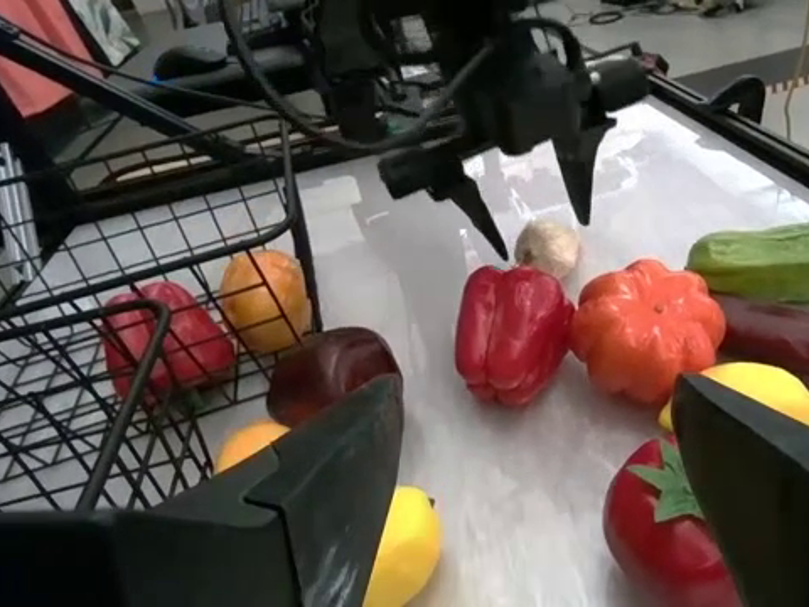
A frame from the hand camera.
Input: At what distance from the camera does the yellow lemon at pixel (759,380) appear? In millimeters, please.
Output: Around 261 mm
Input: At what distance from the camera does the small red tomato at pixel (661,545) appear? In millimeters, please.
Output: Around 197 mm
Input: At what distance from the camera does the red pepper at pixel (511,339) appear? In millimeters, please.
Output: Around 306 mm
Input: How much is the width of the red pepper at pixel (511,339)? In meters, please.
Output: Around 0.065 m
